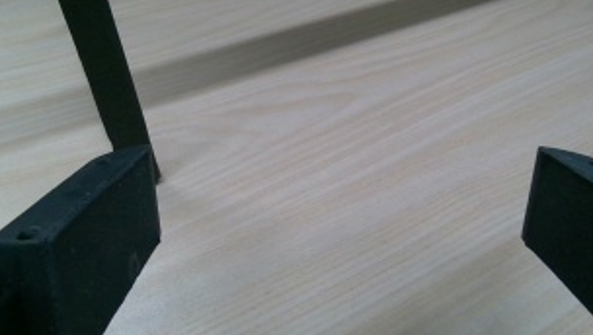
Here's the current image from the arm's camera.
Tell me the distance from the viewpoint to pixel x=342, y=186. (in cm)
Around 19.7 centimetres.
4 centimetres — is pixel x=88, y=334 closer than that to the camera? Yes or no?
No.
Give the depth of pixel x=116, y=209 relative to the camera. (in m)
Around 0.080 metres.
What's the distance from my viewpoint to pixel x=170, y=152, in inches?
Around 8.6 inches.
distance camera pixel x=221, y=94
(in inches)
Around 10.1 inches.
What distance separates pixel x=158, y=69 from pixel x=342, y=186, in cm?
Around 16.0 centimetres.
